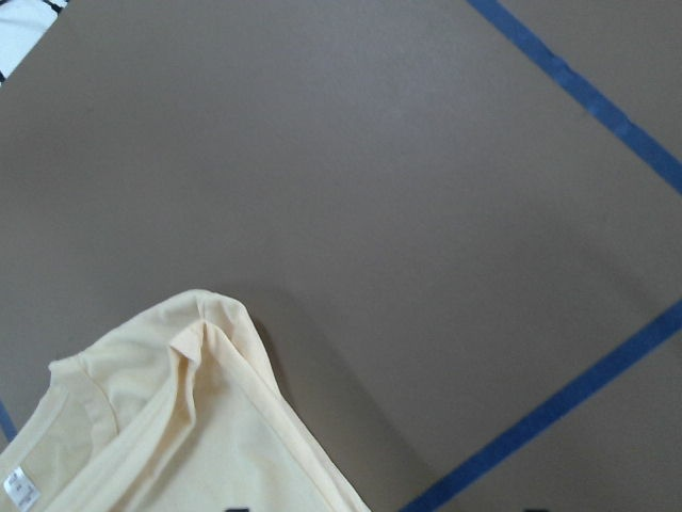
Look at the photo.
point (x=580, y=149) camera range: 236 millimeters
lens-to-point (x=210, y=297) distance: 278 millimeters
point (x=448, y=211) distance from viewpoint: 253 millimeters
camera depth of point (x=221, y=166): 299 millimeters
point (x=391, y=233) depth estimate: 262 millimeters
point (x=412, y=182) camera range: 260 millimeters
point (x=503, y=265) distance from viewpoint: 242 millimeters
